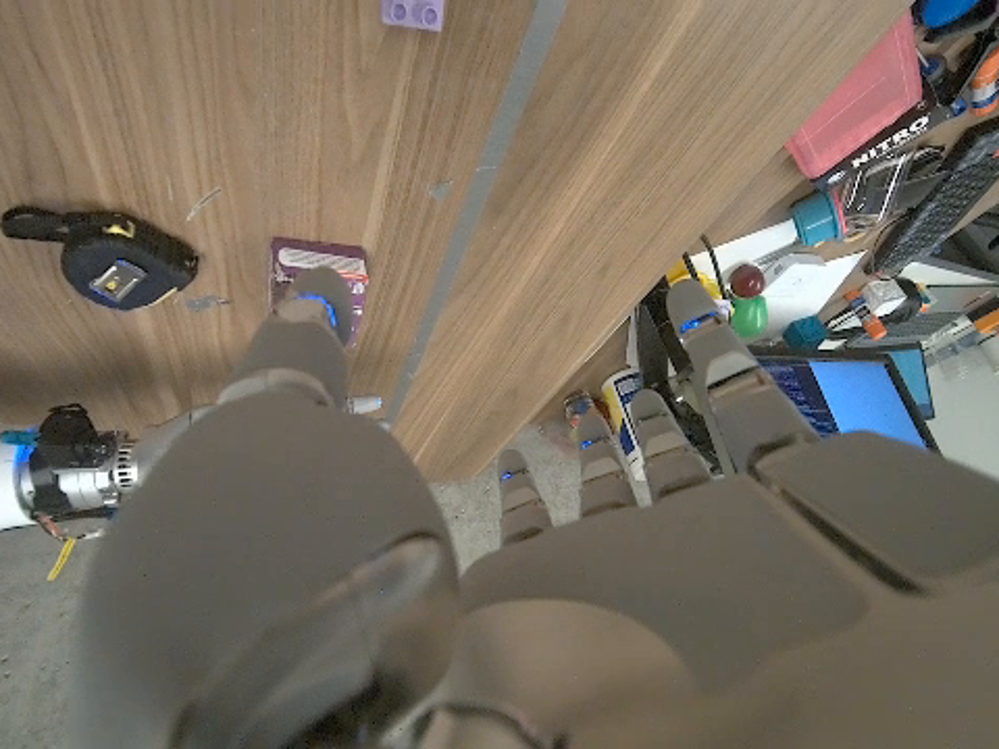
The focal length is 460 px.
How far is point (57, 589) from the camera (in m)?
0.65
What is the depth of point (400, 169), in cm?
34.5
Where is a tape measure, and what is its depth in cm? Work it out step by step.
Location: (121, 254)
Opposite edges: (77, 289), (116, 211)
Span in pixels = √((116 − 77)² + (289 − 211)²) = 87 px
Actual span ≈ 5.9 cm
Depth = focal length × actual span ÷ span in pixels = 460 × 5.9 ÷ 87 = 31.2 cm
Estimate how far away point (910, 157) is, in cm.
58.7
